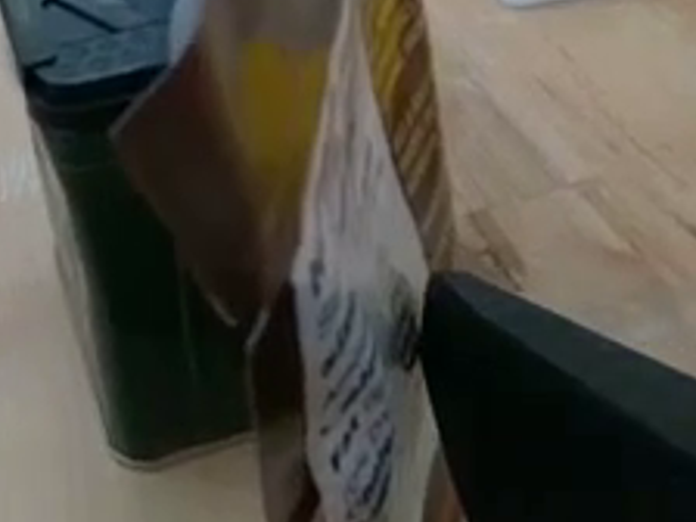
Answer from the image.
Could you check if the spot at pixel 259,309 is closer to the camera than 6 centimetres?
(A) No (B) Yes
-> A
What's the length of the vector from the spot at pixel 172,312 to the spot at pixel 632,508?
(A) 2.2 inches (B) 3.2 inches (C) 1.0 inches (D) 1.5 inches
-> B
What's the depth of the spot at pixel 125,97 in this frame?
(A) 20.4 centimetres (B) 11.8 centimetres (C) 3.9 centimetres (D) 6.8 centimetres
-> B
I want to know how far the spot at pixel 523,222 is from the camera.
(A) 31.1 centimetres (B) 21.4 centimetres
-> B
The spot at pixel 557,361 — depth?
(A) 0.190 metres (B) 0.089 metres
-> B
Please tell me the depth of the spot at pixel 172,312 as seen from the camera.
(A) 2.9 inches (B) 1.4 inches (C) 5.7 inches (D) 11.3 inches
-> C
